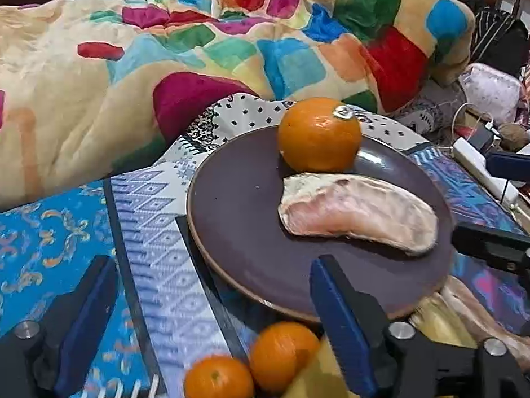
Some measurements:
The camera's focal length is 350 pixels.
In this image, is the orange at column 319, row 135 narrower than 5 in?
Yes
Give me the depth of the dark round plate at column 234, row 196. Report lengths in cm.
25.1
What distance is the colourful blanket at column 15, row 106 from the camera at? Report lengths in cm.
41.9
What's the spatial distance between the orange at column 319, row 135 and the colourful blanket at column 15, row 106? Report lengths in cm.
40.0
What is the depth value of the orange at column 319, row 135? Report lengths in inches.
9.5
